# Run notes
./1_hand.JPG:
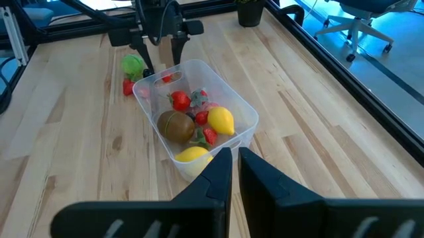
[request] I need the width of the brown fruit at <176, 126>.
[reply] 68 mm, roughly.
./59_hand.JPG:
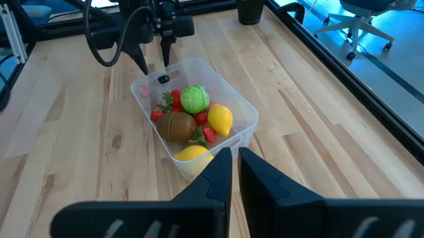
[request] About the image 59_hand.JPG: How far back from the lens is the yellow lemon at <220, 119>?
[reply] About 328 mm from the camera.
